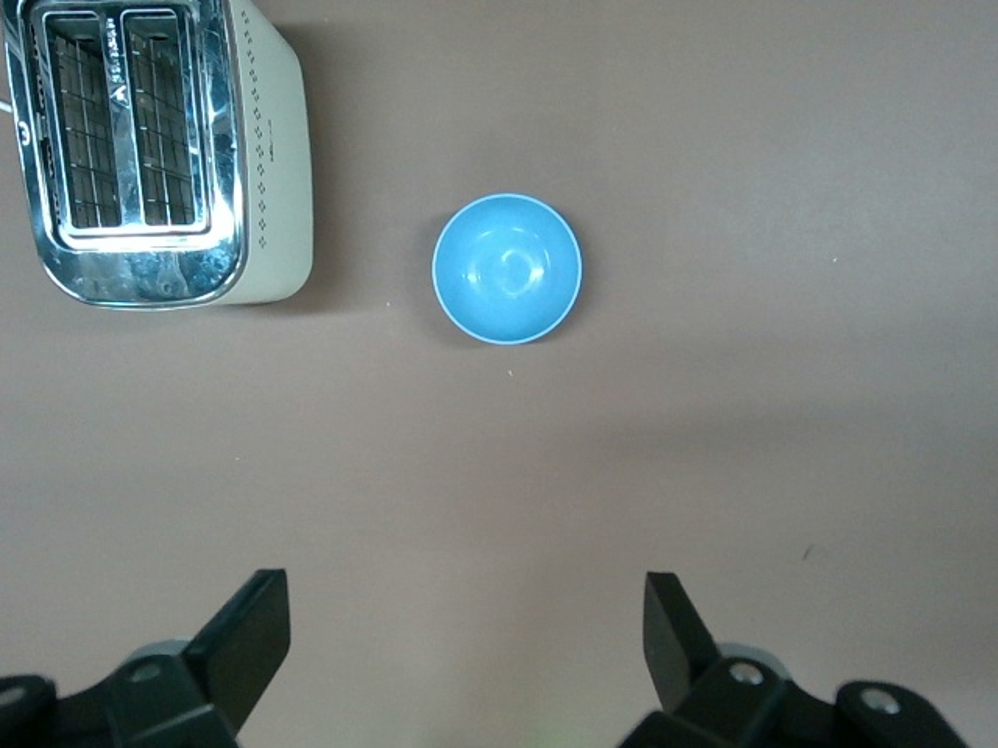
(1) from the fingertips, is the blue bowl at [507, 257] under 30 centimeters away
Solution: no
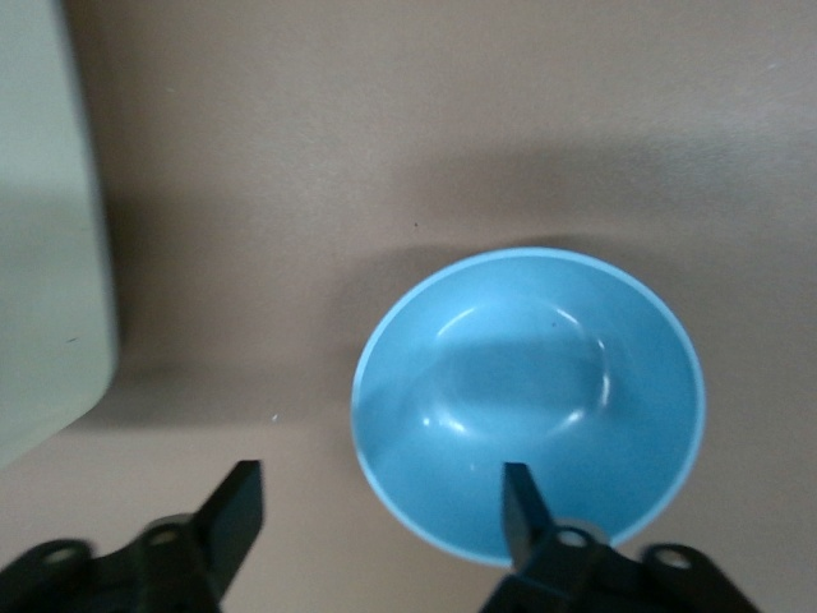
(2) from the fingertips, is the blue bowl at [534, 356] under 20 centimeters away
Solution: yes
